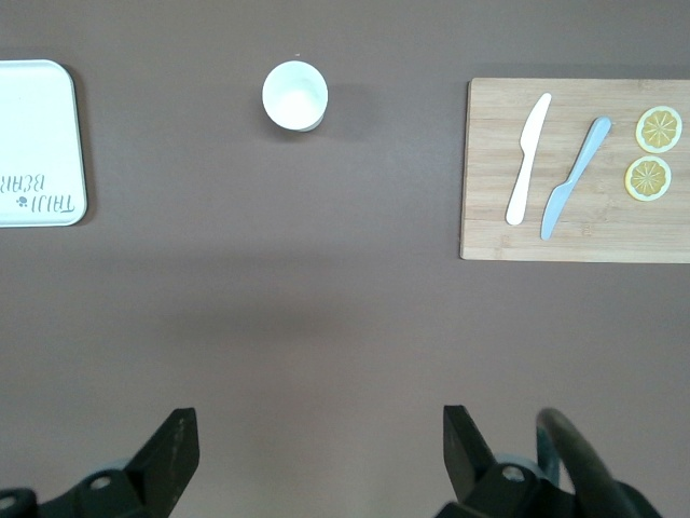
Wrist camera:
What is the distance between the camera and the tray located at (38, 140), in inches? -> Around 22.7 in.
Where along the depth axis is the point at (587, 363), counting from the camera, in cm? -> Somewhere near 60.2 cm.
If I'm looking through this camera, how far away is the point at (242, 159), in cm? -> It's 57.5 cm away.
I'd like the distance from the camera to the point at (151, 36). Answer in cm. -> The point at (151, 36) sits about 55.5 cm away.
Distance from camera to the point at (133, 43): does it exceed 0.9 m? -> No
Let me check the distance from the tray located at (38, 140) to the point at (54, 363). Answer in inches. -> Best guess: 12.8 in.
